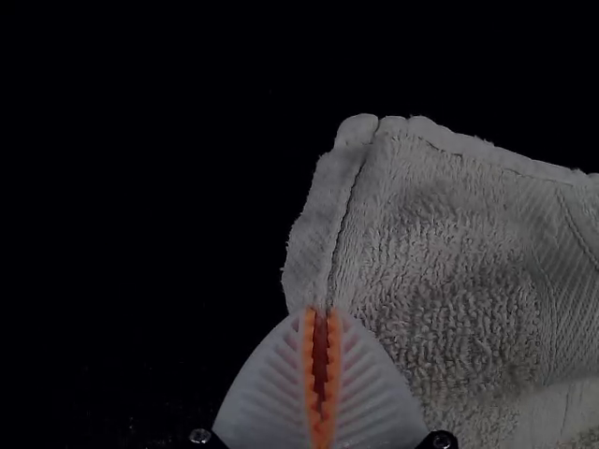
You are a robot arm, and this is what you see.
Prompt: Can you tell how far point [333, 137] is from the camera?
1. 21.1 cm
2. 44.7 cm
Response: 1

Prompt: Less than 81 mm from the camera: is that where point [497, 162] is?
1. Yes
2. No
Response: 2

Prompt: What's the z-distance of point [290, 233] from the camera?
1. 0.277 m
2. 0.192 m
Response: 2

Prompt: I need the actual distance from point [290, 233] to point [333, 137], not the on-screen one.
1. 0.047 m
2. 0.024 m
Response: 1

